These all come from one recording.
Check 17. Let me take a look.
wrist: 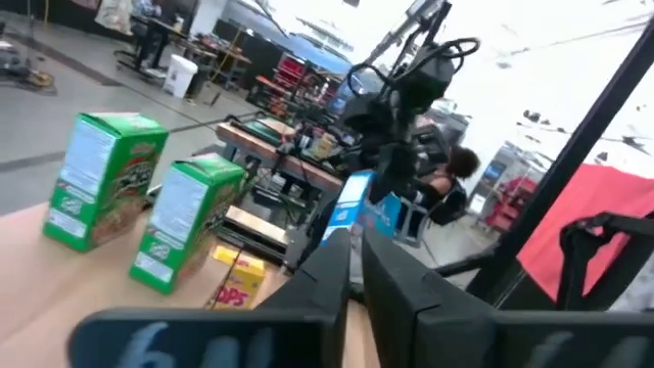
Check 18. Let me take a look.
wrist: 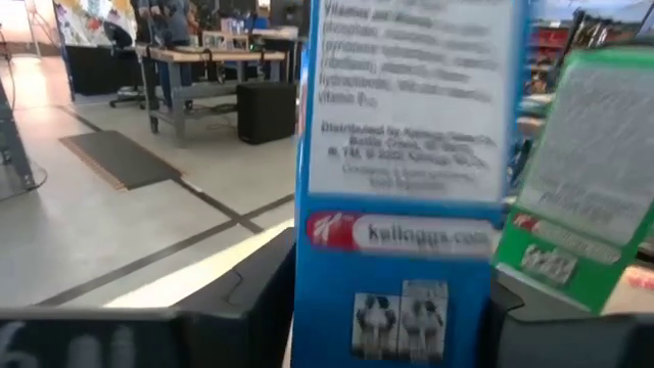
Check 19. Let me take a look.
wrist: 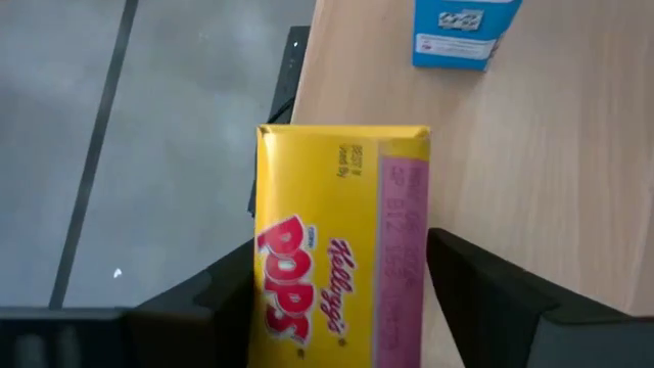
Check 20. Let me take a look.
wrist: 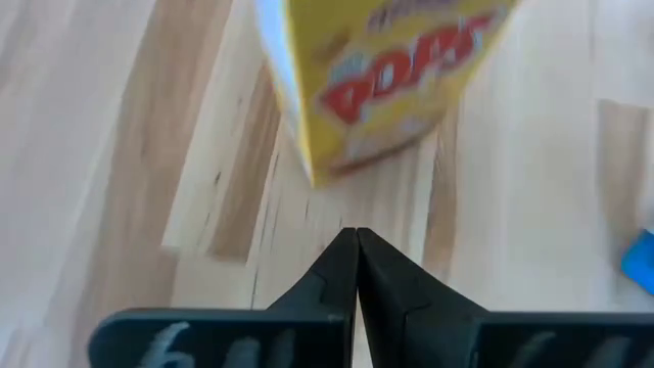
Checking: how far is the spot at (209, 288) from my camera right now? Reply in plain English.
Relative to the camera, the spot at (209, 288) sits at a depth of 0.5ft.
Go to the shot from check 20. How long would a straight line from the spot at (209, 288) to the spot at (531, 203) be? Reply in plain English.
The segment joining the spot at (209, 288) and the spot at (531, 203) has a length of 0.6ft.
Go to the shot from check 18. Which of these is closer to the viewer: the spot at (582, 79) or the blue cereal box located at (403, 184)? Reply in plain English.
Comparing how far the spot at (582, 79) and the blue cereal box located at (403, 184) are from the camera, the nearer is the blue cereal box located at (403, 184).
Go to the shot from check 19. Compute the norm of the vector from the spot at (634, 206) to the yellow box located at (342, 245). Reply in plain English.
A string stretched from the spot at (634, 206) to the yellow box located at (342, 245) would measure 0.6ft.
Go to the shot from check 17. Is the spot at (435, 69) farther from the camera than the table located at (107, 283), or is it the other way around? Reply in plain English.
Between the spot at (435, 69) and the table located at (107, 283), the object deeper in the scene is the spot at (435, 69).
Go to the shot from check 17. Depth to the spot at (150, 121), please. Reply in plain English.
Along the camera's viewing axis, the spot at (150, 121) is 1.1ft out.
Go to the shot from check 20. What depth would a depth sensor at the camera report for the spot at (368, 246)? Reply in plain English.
Relative to the camera, the spot at (368, 246) sits at a depth of 0.3ft.
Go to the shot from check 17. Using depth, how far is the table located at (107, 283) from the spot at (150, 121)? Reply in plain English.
The segment joining the table located at (107, 283) and the spot at (150, 121) has a length of 0.5ft.
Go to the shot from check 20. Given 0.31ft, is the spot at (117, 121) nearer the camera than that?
no
